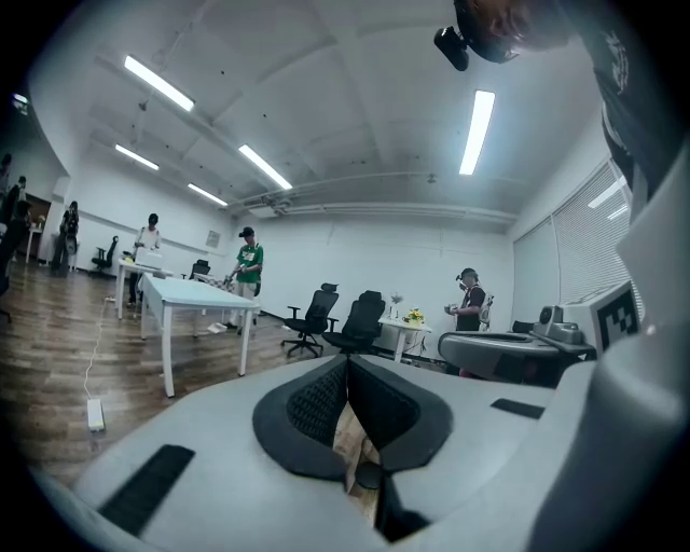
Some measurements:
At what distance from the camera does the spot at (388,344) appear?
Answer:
Maybe 2858 millimeters.
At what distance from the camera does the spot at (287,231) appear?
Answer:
Maybe 4343 millimeters.
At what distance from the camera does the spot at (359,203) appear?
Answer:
Maybe 2991 millimeters.
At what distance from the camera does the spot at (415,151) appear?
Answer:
Maybe 2419 millimeters.
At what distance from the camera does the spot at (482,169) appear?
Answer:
Maybe 2086 millimeters.
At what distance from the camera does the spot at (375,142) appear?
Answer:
Maybe 2435 millimeters.
